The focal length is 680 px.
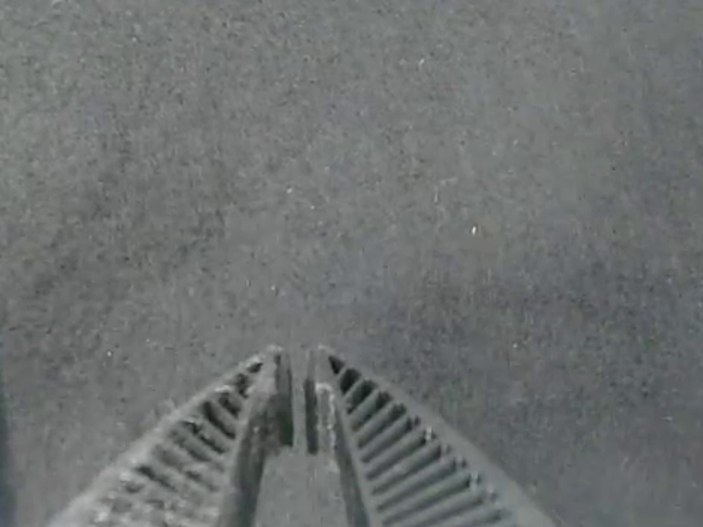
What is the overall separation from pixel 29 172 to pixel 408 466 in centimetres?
12.5

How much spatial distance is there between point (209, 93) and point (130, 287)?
54 mm

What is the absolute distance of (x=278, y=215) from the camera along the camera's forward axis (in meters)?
0.170

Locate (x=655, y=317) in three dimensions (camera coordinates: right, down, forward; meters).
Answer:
(0.076, 0.013, 0.170)

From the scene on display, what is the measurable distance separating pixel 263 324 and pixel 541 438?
72 millimetres

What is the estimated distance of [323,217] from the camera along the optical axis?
6.73 inches

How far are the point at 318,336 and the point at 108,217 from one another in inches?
2.37

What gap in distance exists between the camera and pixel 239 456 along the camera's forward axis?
10.3cm

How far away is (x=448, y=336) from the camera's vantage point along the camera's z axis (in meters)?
0.167

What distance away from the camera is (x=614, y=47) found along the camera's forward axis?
0.183 metres

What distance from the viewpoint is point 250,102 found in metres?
0.176

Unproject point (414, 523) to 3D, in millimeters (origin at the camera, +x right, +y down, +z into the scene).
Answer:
(8, 35, 90)

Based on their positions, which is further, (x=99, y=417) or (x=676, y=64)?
(x=676, y=64)

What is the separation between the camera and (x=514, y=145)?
17.7 centimetres

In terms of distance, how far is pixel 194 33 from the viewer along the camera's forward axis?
17.9 centimetres

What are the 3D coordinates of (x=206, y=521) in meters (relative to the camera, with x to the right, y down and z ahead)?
(-0.019, 0.034, 0.089)

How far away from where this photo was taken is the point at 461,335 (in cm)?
16.7

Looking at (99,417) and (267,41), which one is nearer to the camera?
(99,417)

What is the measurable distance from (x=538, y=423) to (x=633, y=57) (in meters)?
0.100

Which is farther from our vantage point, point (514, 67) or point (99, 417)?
point (514, 67)

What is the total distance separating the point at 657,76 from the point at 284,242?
108 mm
